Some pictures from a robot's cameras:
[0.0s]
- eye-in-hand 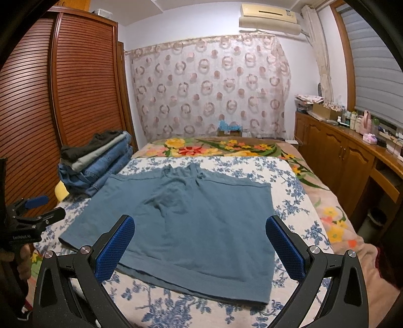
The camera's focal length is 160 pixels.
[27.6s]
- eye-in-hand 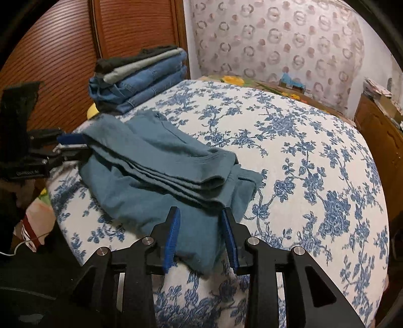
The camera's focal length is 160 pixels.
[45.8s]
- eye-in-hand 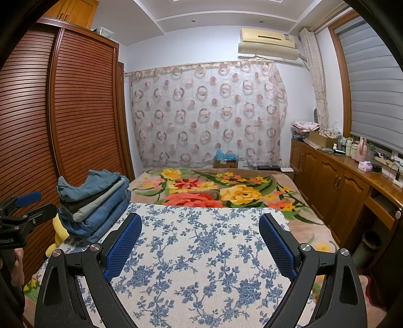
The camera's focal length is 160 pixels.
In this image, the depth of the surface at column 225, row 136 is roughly 2095 millimetres.
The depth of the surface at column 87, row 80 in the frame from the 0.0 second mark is 758 millimetres.
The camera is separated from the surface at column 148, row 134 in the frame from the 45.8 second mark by 2231 millimetres.
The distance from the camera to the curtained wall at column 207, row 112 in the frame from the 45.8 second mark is 2023 millimetres.
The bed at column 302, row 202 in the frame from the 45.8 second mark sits 883 millimetres from the camera.
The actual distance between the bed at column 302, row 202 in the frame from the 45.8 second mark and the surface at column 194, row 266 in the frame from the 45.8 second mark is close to 918 millimetres.
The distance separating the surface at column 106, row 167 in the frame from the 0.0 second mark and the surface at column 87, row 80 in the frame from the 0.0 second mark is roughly 923 millimetres.
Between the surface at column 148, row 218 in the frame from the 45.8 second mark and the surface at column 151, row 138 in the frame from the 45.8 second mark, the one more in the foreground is the surface at column 148, row 218 in the frame from the 45.8 second mark.
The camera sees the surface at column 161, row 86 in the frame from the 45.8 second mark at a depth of 1951 millimetres.
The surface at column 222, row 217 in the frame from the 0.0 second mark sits 276 millimetres from the camera.
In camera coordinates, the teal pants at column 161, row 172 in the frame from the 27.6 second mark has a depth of 155 millimetres.
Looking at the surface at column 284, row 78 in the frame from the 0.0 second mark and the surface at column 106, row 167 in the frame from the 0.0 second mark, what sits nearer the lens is the surface at column 106, row 167 in the frame from the 0.0 second mark.
